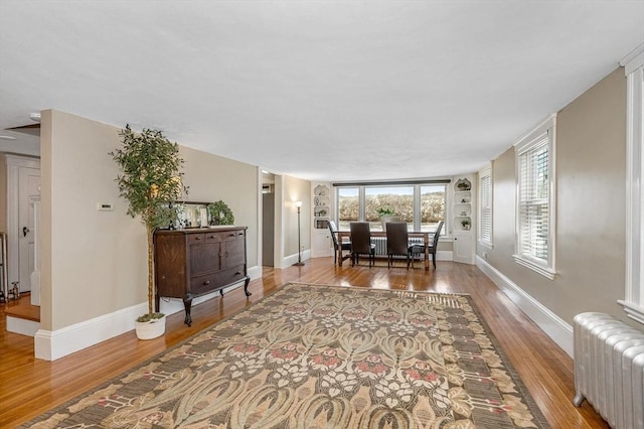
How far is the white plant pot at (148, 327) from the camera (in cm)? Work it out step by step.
Opposite edges: (135, 332), (165, 325)
Real span: about 31.9 cm
Span in the image = sqrt((165 - 135)^2 + (332 - 325)^2) = 31 px
Focal length: about 300 px
Distance from the camera = focal length * real span / span in the image = 300 * 31.9 / 31 = 308.7 cm
